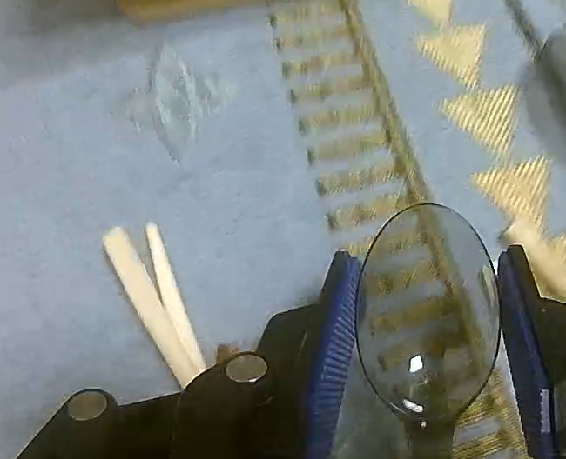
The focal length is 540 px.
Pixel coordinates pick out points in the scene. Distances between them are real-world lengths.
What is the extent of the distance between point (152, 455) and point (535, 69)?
0.549 ft

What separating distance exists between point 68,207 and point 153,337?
0.164 ft

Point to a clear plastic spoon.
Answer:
[428, 325]

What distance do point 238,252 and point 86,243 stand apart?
0.049 m

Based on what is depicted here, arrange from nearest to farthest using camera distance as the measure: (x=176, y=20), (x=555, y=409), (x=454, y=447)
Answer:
(x=555, y=409), (x=454, y=447), (x=176, y=20)

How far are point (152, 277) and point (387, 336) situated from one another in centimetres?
6.9

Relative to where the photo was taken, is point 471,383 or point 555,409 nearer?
point 555,409

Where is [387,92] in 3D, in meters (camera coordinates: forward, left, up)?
(0.168, -0.034, 0.044)

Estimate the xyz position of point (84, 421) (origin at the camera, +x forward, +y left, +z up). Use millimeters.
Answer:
(79, 33, -31)

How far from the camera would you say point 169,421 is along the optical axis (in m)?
0.084

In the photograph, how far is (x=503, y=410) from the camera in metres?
0.137

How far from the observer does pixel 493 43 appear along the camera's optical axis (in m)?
0.170

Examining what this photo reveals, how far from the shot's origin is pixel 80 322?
0.154 meters

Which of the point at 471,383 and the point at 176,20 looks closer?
the point at 471,383

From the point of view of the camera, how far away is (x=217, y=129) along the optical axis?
16.8 cm

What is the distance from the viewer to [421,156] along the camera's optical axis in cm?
16.1

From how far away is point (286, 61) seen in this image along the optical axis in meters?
0.173

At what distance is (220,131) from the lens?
0.550 ft
